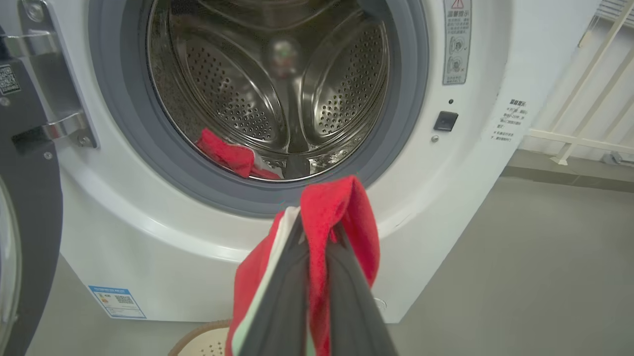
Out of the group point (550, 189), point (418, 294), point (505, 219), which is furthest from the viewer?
point (550, 189)

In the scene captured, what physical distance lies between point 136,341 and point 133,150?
0.417 metres

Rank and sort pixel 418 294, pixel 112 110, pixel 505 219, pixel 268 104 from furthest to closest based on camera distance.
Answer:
pixel 505 219 > pixel 268 104 > pixel 418 294 > pixel 112 110

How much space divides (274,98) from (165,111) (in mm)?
332

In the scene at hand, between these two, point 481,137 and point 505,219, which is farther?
point 505,219

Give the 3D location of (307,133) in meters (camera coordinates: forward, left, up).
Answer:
(0.660, 0.029, 0.160)

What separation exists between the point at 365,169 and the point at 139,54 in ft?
0.961

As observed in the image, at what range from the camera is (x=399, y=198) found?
13.29 inches

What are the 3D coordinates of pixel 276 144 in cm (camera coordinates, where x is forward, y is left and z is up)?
(67.7, 11.9, 13.5)

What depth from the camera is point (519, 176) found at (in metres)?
1.308

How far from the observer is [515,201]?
1.094m

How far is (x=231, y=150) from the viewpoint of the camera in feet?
1.201

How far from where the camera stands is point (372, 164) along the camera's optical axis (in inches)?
12.01

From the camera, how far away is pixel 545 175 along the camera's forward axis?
130.3cm

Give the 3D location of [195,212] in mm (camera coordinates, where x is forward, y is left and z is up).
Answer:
(333, 171, -29)

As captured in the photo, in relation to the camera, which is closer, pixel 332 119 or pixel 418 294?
pixel 418 294

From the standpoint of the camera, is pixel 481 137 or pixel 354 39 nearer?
pixel 481 137

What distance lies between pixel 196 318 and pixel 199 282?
12.8cm

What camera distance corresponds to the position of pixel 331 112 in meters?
0.626

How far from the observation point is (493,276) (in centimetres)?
71.4

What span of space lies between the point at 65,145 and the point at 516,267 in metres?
1.090

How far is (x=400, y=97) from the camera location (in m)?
0.258

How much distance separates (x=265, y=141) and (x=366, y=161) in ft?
1.423
